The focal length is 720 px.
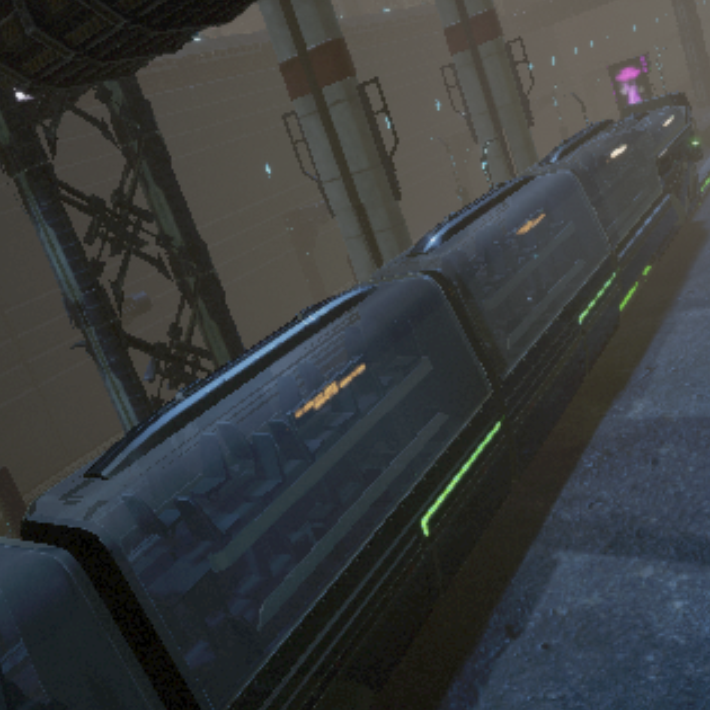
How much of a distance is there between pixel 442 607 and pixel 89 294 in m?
8.78

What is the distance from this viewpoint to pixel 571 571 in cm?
1389

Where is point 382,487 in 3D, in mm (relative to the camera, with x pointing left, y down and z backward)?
(-437, 2064, -11858)

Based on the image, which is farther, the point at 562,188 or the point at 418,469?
the point at 562,188

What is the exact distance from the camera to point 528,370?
51.8 feet

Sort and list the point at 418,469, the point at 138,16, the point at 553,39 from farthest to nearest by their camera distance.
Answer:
the point at 553,39 > the point at 418,469 > the point at 138,16

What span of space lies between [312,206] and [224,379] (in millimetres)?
24636

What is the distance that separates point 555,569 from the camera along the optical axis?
14105mm

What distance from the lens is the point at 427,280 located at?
45.6ft

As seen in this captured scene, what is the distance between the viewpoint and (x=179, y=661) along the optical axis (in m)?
8.58

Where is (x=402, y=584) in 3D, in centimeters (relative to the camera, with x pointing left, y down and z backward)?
(-75, 353, -1178)

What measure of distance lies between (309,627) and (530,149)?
22796 millimetres

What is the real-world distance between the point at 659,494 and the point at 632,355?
284 inches

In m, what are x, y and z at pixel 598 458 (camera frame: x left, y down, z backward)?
(-5.62, 2.30, -16.98)

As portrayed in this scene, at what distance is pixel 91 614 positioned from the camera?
318 inches

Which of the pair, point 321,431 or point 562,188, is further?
point 562,188

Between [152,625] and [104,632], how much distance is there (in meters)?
0.55

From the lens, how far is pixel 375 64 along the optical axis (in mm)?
42596

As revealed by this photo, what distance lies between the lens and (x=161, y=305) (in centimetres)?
2978

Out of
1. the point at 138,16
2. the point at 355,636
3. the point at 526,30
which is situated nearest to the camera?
the point at 138,16

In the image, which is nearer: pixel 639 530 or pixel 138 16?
pixel 138 16

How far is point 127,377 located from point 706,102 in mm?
55167

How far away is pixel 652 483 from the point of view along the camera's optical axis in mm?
15427
